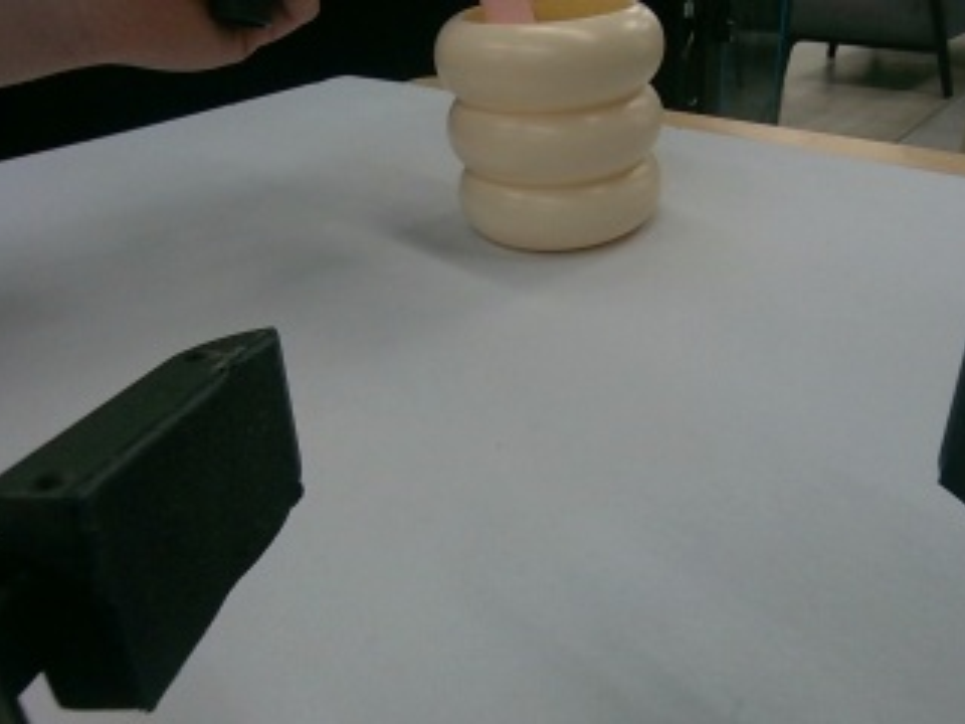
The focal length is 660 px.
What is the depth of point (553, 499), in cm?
18.8
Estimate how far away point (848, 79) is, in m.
3.26
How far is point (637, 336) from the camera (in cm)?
25.3
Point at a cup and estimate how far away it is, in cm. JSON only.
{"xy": [556, 107], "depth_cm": 27.2}
